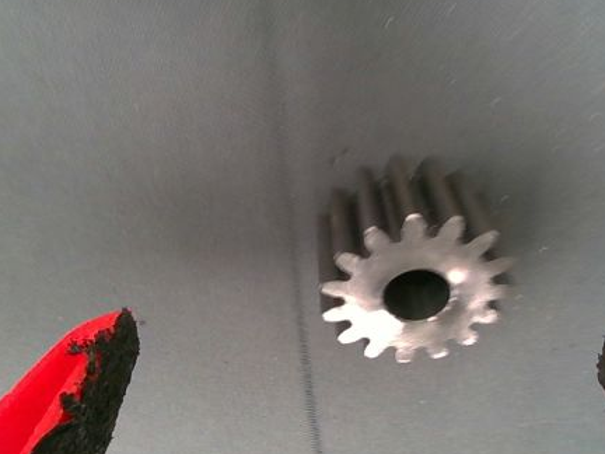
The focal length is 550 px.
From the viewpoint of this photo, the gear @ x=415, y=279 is 4.8in away.
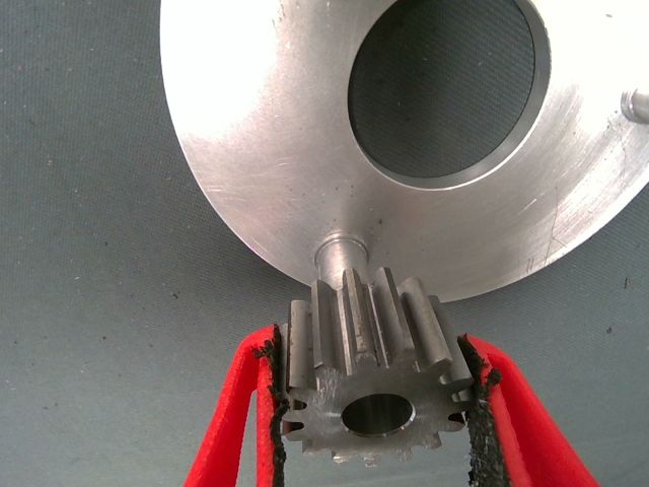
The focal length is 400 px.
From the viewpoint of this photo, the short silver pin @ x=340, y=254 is 4.3in away.
